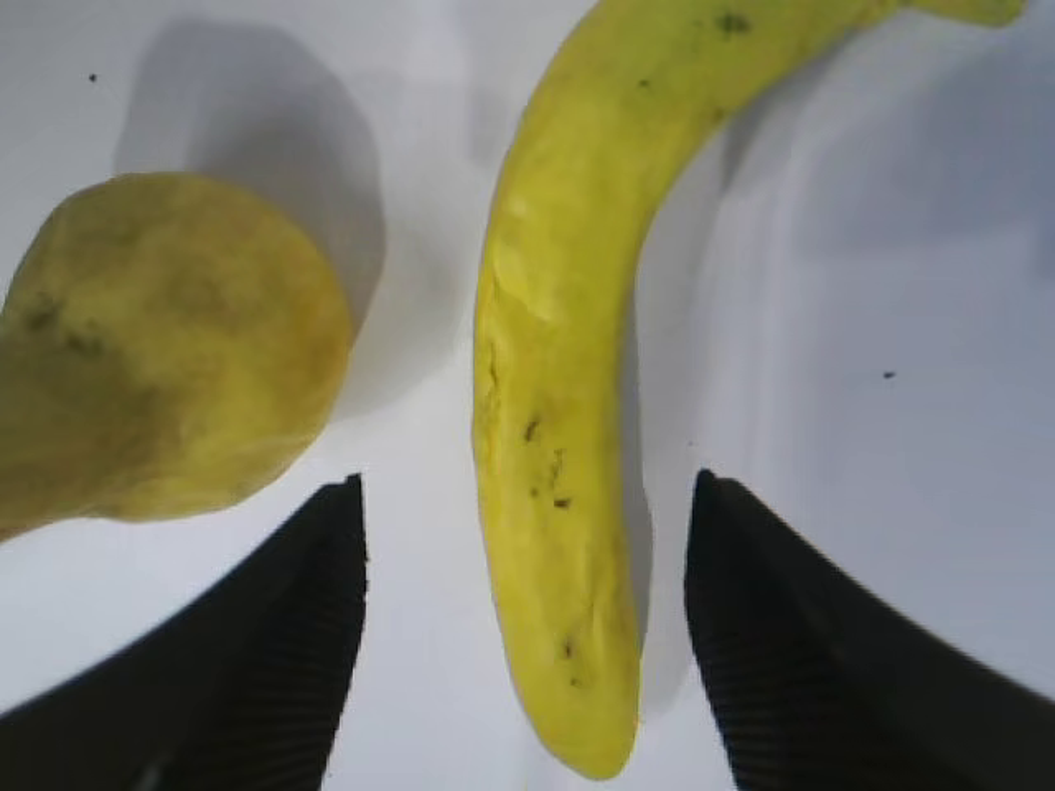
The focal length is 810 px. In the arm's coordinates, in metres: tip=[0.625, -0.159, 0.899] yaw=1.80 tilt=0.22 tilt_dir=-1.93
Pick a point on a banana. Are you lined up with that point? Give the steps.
Banana: at (554, 445)
Where the gripper would land: (556, 435)
Offset right in the picture ≈ 0.000 m
Offset up in the picture ≈ -0.002 m
Picture right, in the arm's axes = (cos(yaw), sin(yaw)) = (cos(1.80), sin(1.80)) = (-0.227, 0.974)
Picture up, in the arm's axes = (-sin(yaw), cos(yaw)) = (-0.974, -0.227)
Move = offset right × picture right + offset up × picture up = 0.000 × (-0.227, 0.974) + (-0.002) × (-0.974, -0.227) = (0.002, 0.000) m
Goal = tip + move = (0.625, -0.159) + (0.002, 0.000) = (0.627, -0.159) m
Length of the move = √(0.002² + 0.000²) = 0.002 m
Lined up (within 0.02 m)? 0.002 < 0.02, so yes
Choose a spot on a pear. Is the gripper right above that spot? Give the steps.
Pear: at (164, 378)
Where the gripper would land: (556, 435)
Offset right in the picture ≈ -0.066 m
Offset up in the picture ≈ 0.015 m
Picture right, in the arm's axes = (cos(yaw), sin(yaw)) = (cos(1.80), sin(1.80)) = (-0.227, 0.974)
Picture up, in the arm's axes = (-sin(yaw), cos(yaw)) = (-0.974, -0.227)
Move = offset right × picture right + offset up × picture up = -0.066 × (-0.227, 0.974) + 0.015 × (-0.974, -0.227) = (0.000, -0.068) m
Goal = tip + move = (0.625, -0.159) + (0.000, -0.068) = (0.625, -0.227) m
Length of the move = √(0.000² + (-0.068)²) = 0.068 m
Lined up (within 0.02 m)? 0.068 ≥ 0.02, so no
